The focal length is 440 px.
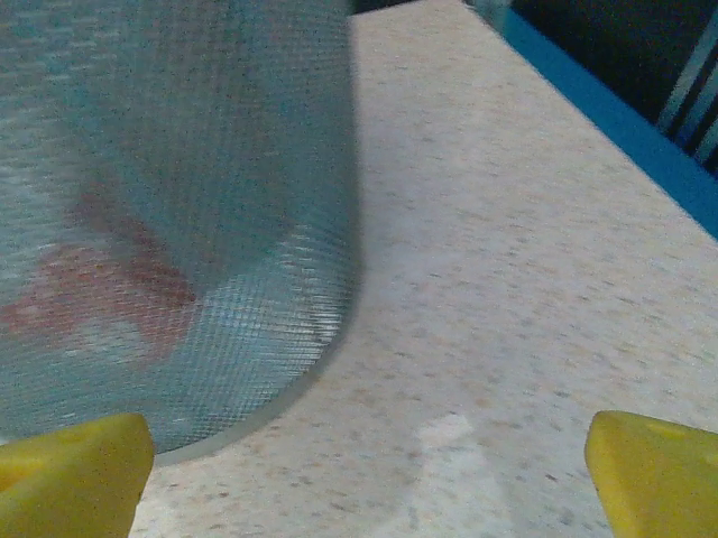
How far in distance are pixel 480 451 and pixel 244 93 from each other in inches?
6.45

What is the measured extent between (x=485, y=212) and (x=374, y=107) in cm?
14.0

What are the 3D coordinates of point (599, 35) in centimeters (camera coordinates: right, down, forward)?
(18.5, -18.5, 33.6)

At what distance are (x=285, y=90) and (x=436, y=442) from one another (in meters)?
0.15

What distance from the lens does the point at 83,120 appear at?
0.299 ft

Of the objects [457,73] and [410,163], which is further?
[457,73]

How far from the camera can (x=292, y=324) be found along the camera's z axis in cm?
17.5

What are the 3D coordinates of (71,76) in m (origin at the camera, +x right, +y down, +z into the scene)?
(-0.057, -0.039, 0.085)

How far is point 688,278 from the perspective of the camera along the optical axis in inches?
8.86

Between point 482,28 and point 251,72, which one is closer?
point 251,72

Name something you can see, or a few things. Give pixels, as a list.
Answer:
- bin wall [169, 202]

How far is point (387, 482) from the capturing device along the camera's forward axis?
18.2 cm

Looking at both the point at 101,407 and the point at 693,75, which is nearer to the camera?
the point at 101,407

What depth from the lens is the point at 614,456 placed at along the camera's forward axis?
84 mm

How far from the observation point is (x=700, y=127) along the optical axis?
27.6cm

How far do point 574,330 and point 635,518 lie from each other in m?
0.15

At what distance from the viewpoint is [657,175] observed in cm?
27.8

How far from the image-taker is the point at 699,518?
0.07 m
